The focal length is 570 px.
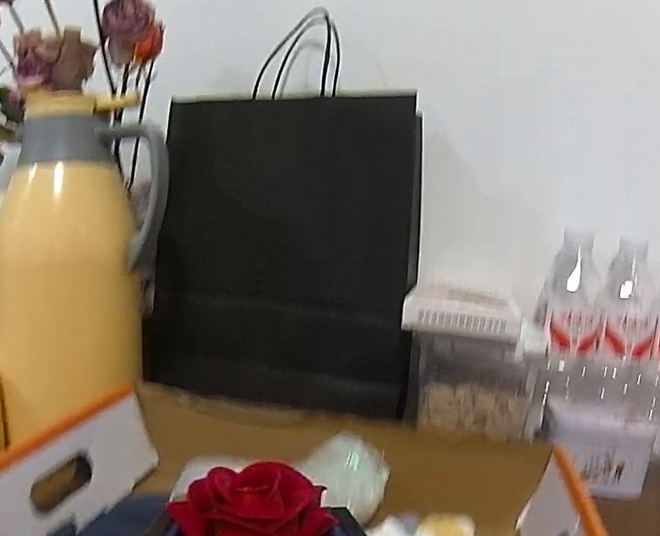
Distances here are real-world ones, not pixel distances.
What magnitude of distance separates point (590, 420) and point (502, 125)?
314mm

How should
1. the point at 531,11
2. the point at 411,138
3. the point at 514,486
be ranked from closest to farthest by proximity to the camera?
the point at 514,486 → the point at 411,138 → the point at 531,11

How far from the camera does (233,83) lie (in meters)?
0.648

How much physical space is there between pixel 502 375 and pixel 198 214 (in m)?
0.326

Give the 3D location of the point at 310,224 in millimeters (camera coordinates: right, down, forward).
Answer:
(-18, -41, 528)

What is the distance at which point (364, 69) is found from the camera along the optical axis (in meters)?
0.615

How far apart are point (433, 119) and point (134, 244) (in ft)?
1.125

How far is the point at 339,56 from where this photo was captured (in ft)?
2.030

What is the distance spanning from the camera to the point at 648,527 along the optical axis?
1.268 feet

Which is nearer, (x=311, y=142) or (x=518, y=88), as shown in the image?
(x=311, y=142)

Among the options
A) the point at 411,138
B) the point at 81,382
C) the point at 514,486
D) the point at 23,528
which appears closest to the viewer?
the point at 23,528

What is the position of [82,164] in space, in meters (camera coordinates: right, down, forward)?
(-0.204, -0.095, 0.444)

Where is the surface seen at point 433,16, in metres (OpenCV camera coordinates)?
(0.121, -0.287, 0.591)

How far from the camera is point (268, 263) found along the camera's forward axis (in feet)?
1.772

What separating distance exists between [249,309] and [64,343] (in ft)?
0.598

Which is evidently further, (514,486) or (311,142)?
(311,142)

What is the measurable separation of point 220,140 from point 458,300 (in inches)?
10.80

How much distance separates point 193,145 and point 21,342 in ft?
0.845

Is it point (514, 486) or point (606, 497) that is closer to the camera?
point (514, 486)

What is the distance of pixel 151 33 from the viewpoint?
435 millimetres

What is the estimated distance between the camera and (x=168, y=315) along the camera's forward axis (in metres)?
0.565

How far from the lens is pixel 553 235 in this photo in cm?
58.2

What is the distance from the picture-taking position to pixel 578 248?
544mm
